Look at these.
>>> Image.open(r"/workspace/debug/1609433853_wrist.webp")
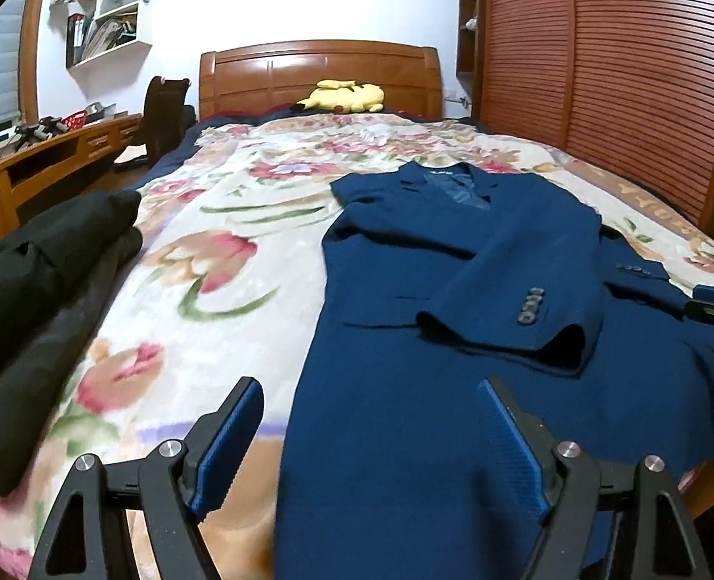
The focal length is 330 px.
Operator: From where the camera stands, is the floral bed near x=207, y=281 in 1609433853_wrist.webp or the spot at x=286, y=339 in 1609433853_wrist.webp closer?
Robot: the spot at x=286, y=339 in 1609433853_wrist.webp
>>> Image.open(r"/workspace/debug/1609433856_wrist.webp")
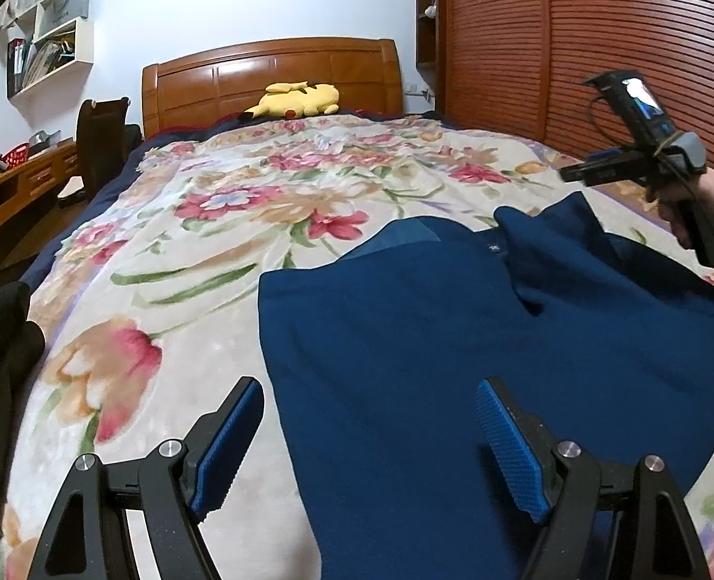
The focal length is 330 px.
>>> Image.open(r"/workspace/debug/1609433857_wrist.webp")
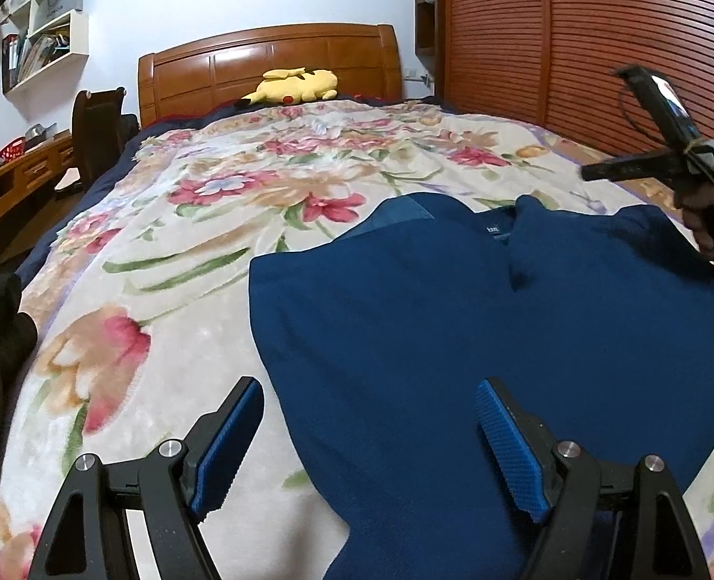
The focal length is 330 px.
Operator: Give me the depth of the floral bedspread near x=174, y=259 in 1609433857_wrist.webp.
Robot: 33 cm
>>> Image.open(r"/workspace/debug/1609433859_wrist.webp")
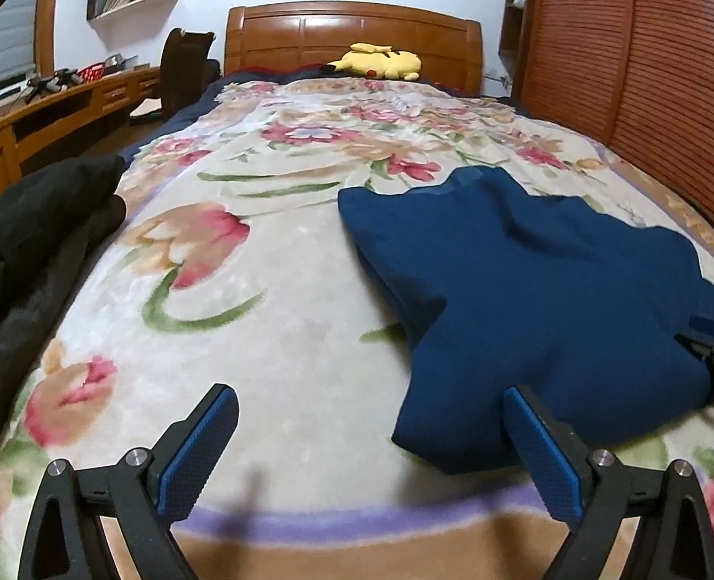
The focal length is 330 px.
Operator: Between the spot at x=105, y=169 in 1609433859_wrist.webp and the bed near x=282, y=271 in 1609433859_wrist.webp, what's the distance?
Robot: 22 cm
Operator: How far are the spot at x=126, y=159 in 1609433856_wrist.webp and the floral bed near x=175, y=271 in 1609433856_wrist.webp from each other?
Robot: 122 cm
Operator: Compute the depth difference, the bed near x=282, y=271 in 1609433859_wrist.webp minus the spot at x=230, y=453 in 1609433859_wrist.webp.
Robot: 12 cm
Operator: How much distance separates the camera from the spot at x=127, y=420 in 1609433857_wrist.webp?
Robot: 17 cm
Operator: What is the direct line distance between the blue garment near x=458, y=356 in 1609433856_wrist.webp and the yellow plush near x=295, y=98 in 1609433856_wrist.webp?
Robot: 149 cm
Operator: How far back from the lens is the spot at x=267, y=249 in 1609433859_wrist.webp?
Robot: 27 cm
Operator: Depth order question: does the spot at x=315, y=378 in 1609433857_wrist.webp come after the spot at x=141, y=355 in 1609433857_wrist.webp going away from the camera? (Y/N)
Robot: N
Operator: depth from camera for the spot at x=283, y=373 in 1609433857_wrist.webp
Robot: 19 cm
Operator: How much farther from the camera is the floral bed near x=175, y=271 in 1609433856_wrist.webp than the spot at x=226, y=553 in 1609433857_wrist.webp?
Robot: 23 cm
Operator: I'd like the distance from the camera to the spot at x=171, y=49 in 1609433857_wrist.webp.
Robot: 115 cm
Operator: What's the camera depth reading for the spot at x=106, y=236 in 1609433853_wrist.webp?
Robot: 27 cm
